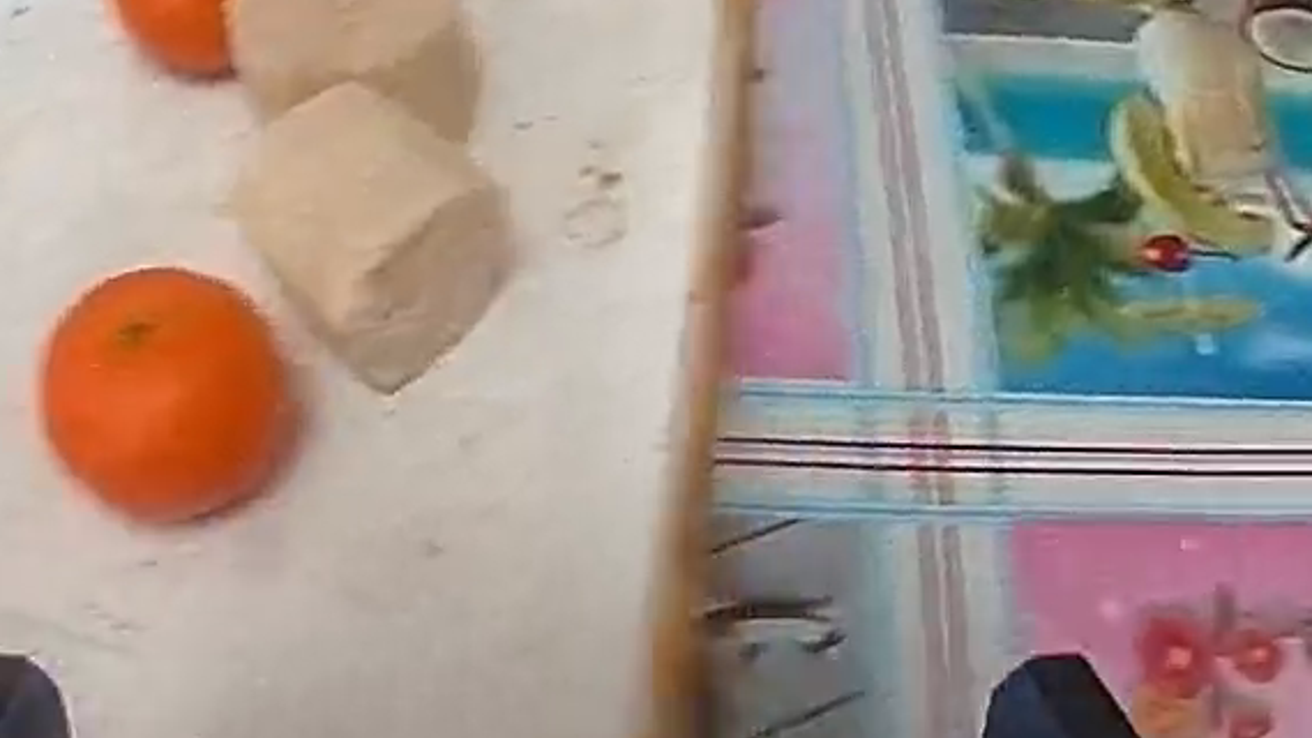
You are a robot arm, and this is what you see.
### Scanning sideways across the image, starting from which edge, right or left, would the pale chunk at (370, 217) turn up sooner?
Left.

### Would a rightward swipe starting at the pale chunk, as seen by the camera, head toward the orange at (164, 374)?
No.

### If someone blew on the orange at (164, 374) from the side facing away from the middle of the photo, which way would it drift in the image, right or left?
Right.

